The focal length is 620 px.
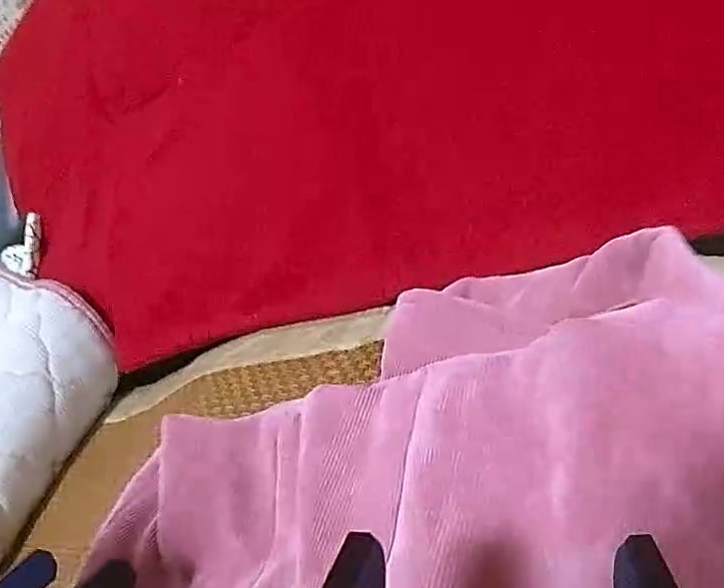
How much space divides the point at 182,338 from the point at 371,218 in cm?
24.9

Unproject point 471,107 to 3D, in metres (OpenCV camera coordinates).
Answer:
(0.068, -0.124, 0.388)

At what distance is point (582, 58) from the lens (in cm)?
33.6

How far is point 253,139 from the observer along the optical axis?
1.653 ft

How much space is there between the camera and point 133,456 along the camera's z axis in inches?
18.76

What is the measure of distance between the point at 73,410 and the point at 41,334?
0.285 feet

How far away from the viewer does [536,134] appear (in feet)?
1.19

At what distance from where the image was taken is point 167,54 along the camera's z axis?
55.8cm

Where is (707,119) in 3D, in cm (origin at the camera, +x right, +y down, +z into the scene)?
(18.5, -10.4, 29.5)

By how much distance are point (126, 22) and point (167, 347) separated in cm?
35.5

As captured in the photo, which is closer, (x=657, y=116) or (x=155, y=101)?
(x=657, y=116)

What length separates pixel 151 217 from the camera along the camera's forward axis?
59.4 cm

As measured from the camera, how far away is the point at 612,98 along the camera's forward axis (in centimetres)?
32.8

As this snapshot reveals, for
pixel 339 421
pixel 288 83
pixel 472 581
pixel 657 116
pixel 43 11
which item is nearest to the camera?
pixel 472 581

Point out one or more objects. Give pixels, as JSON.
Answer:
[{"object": "pink corduroy garment", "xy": [683, 480]}]

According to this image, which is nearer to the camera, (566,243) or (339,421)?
(339,421)

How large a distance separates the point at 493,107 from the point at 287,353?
0.730 ft

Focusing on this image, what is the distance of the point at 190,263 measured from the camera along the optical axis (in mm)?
565
